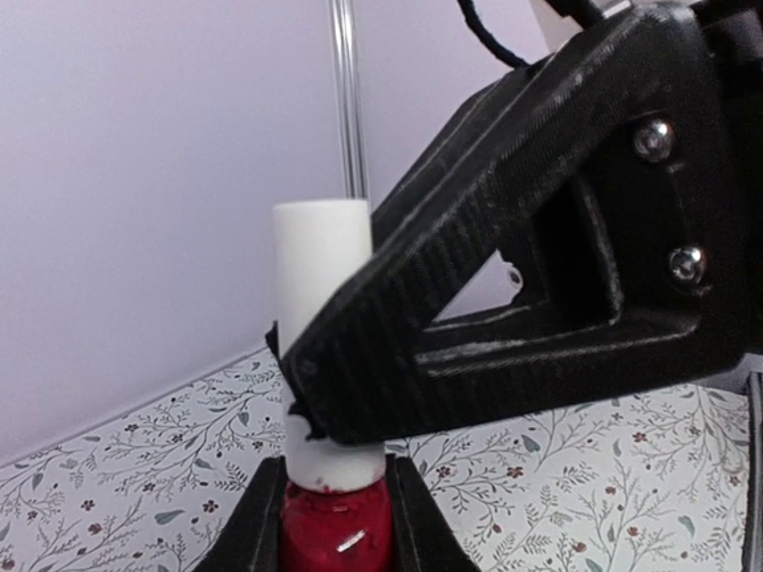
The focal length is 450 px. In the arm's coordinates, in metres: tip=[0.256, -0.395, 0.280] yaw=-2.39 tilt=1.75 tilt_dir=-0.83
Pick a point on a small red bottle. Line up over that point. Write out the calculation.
Small red bottle: pixel (336, 536)
Going straight down, the gripper lands: below the image
Gap right in the image ≈ 0.002 m
Gap up in the image ≈ -0.030 m (measured in the arm's xy plane; from this camera angle, the point appears above the landing spot)
Image right, in the arm's axes = (cos(yaw), sin(yaw)) = (cos(-2.39), sin(-2.39)) = (-0.731, -0.683)
Image up, in the arm's axes = (-sin(yaw), cos(yaw)) = (0.683, -0.731)
Move = gap right · image right + gap up · image up = 0.002 · (-0.731, -0.683) + (-0.030) · (0.683, -0.731) = (-0.022, 0.021) m
New position = tip + move = (0.256, -0.395) + (-0.022, 0.021) = (0.234, -0.374) m
Distance to move = √((-0.022)² + 0.021²) = 0.030 m
Lined up before the move (within 0.02 m)? 0.030 ≥ 0.02, so no
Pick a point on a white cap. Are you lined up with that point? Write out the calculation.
White cap: pixel (315, 268)
Going straight down, the gripper lands: below the image
Gap right in the image ≈ 0.001 m
Gap up in the image ≈ -0.020 m (measured in the arm's xy plane; from this camera angle, the point appears above the landing spot)
Image right, in the arm's axes = (cos(yaw), sin(yaw)) = (cos(-2.39), sin(-2.39)) = (-0.731, -0.683)
Image up, in the arm's axes = (-sin(yaw), cos(yaw)) = (0.683, -0.731)
Move = gap right · image right + gap up · image up = 0.001 · (-0.731, -0.683) + (-0.020) · (0.683, -0.731) = (-0.014, 0.014) m
New position = tip + move = (0.256, -0.395) + (-0.014, 0.014) = (0.242, -0.381) m
Distance to move = √((-0.014)² + 0.014²) = 0.01980 m
Lined up (within 0.02 m)? 0.01980 < 0.02, so yes
